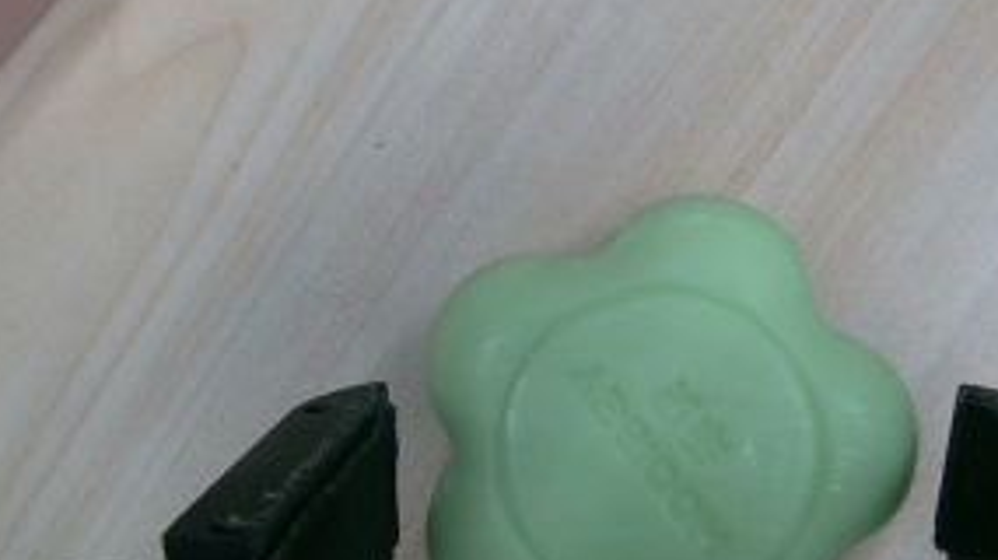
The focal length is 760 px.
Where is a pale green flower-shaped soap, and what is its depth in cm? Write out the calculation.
Pixel: (681, 428)
Edge pixels: (454, 443), (913, 451)
Apparent size = √((913 - 454)² + (451 - 443)²) = 459 px
True size ≈ 5.5 cm
Depth = focal length · true size / apparent size = 760 · 5.5 / 459 = 9.1 cm
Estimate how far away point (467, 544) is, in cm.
9.0
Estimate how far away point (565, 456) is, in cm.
8.8
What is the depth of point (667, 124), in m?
0.126
